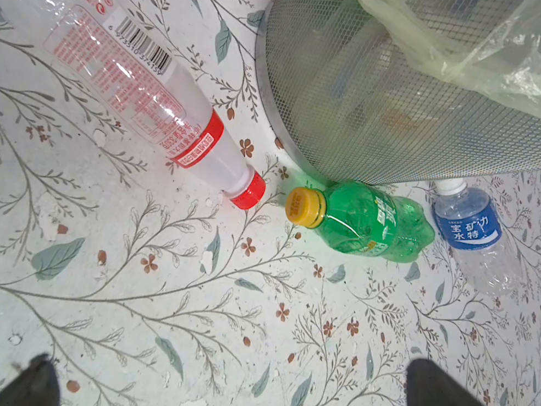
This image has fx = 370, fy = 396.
- How far forward of the tool tip is the white bottle located at x=56, y=1, along the tool axis?
- The white bottle located at x=56, y=1: 14.4 cm.
- The green bottle located at x=368, y=221 closer than 40 cm to the fingertips?
- yes
- If the end effector should aim straight at the white bottle located at x=56, y=1, what in-plane move is needed?
- 9.5 cm to the left and 7.4 cm up to line up with the white bottle located at x=56, y=1.
